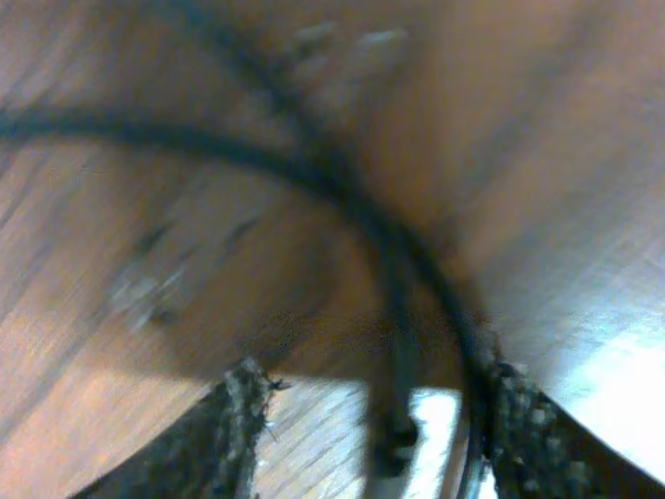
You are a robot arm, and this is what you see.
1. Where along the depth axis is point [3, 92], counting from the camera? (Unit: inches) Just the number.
3.8
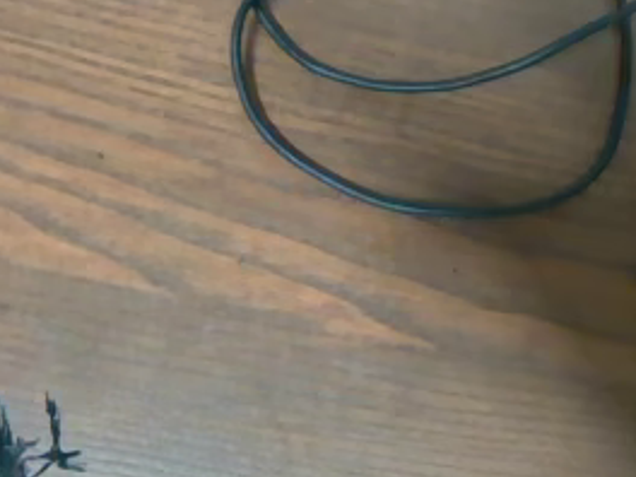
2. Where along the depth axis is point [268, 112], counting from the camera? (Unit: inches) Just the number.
12.8
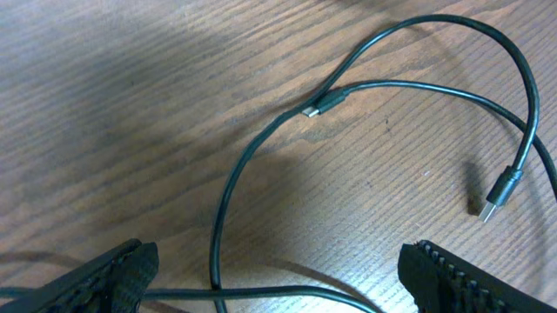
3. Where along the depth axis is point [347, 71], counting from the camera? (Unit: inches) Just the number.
7.6
